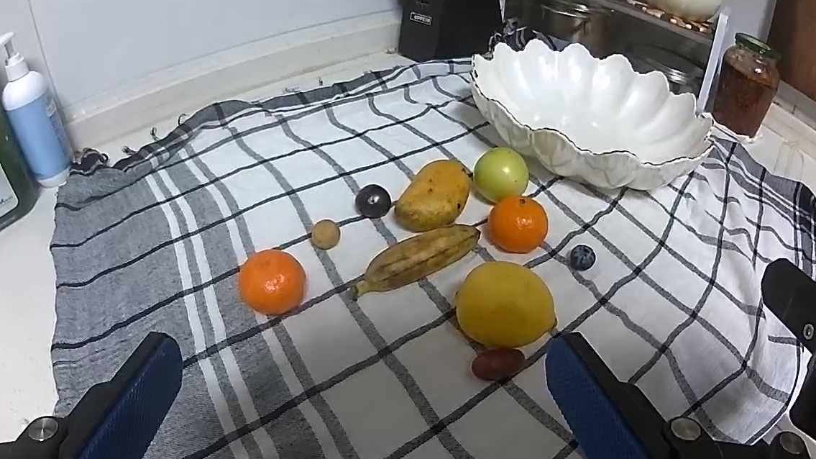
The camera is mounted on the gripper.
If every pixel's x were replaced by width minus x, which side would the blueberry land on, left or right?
left
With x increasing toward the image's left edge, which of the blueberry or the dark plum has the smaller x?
the blueberry
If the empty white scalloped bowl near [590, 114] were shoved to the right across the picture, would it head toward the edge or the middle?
the edge
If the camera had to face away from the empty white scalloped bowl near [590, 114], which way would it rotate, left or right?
left
